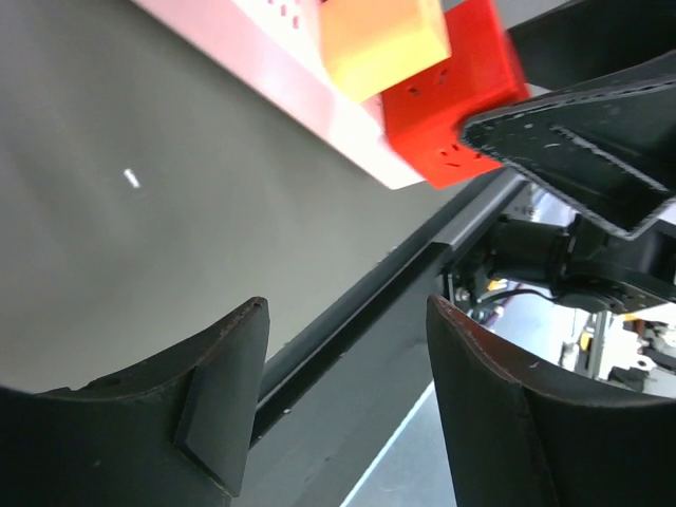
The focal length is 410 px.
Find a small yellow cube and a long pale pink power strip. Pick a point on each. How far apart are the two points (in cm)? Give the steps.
Small yellow cube: pixel (378, 42), depth ≈ 15.0 cm
Long pale pink power strip: pixel (264, 39), depth ≈ 14.2 cm
Difference across the image ≈ 4.0 cm
Depth difference = 15.0 − 14.2 = 0.8 cm
Total distance = √(difference across the image² + depth difference²) = √(4.0² + 0.8²) = 4.1 cm
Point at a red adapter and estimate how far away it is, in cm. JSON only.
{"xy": [428, 108], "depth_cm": 18.5}
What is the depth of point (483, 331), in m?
0.107
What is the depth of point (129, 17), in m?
0.141
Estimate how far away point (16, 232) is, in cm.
13.0
